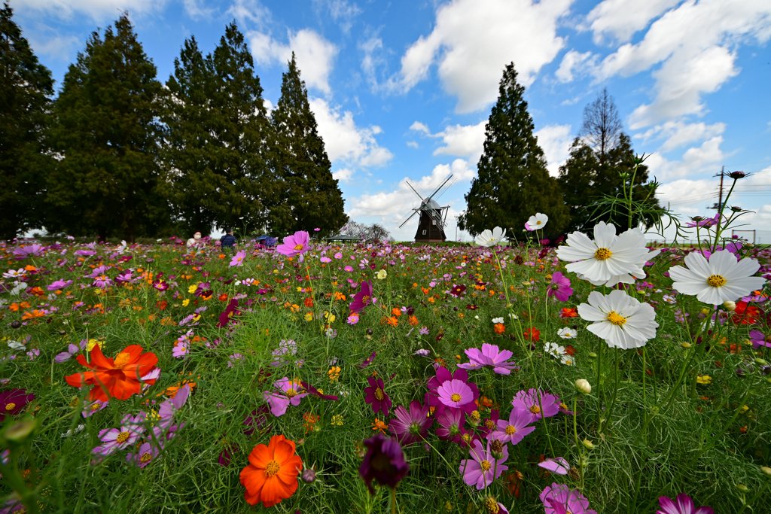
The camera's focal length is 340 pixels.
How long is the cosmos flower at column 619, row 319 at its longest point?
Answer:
around 6.5 cm
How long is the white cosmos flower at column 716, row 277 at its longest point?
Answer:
around 7.9 cm
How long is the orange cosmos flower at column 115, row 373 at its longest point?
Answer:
around 6.6 cm
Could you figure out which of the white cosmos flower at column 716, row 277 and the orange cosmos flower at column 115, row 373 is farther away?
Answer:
the white cosmos flower
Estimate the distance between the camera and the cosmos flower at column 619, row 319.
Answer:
around 27.5 cm
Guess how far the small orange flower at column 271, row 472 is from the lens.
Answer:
around 26.5 cm
